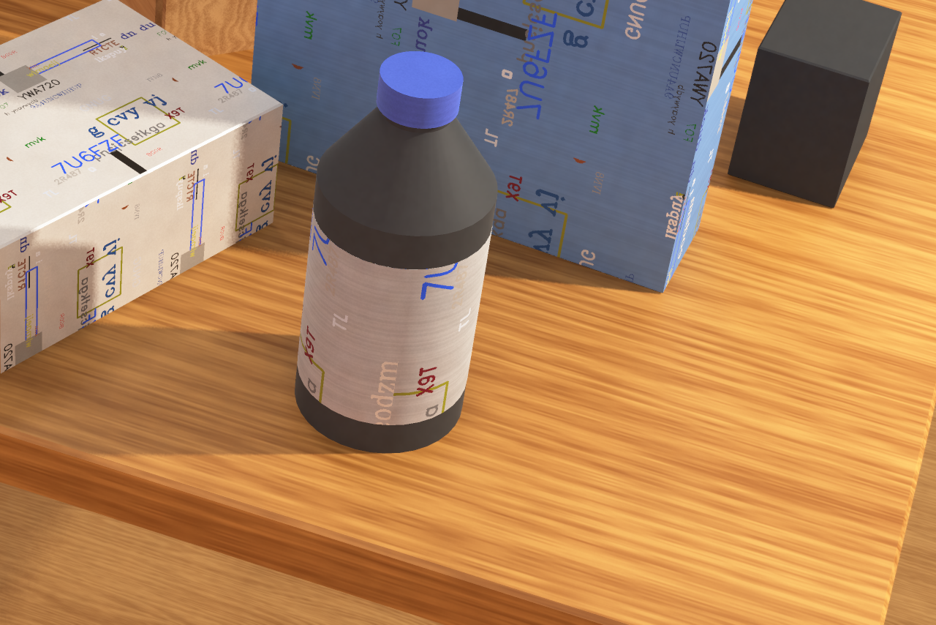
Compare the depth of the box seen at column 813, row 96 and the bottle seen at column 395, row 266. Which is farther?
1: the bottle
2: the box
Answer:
2
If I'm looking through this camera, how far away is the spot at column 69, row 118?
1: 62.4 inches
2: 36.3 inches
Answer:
2
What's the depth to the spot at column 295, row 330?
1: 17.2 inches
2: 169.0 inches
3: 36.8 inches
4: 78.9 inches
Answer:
3
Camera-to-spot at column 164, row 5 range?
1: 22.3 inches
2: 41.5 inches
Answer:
2
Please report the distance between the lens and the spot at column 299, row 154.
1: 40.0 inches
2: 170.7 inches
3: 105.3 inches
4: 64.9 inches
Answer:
1
